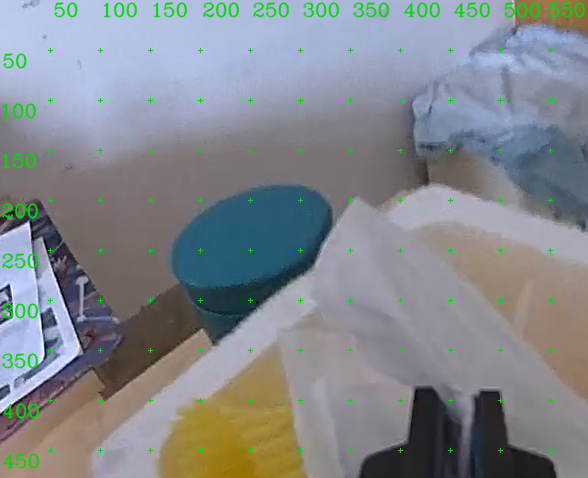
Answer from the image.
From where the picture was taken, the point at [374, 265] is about 119 mm away.
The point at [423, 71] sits 1368 mm from the camera.
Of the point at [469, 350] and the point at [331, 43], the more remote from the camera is the point at [331, 43].
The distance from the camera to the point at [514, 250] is 189 mm.
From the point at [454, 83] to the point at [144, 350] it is 959 mm.
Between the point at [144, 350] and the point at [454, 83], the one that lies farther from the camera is the point at [454, 83].
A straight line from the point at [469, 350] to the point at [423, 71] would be 1366 mm long.
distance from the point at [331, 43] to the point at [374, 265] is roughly 1152 mm
